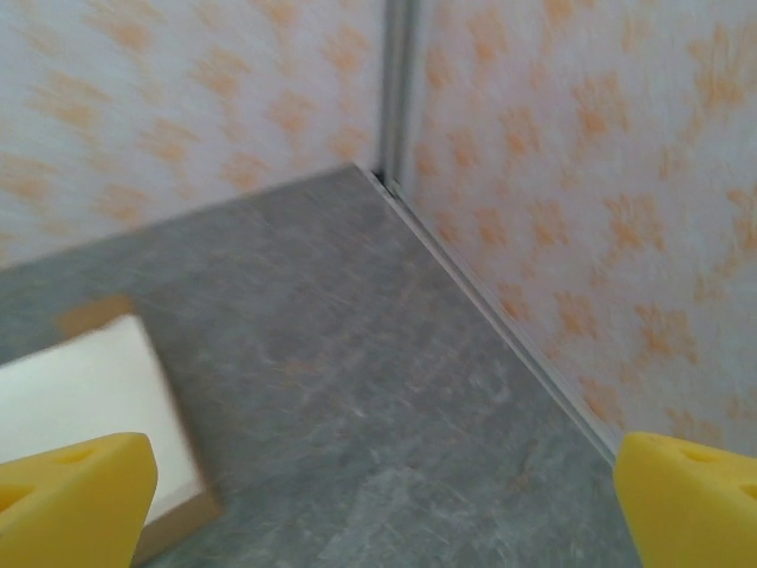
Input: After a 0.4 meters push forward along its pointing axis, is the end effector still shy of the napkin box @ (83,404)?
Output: No.
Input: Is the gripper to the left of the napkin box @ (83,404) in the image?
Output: No.
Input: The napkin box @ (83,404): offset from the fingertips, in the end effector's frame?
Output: 0.246 meters to the left / 0.183 meters down / 0.224 meters forward.
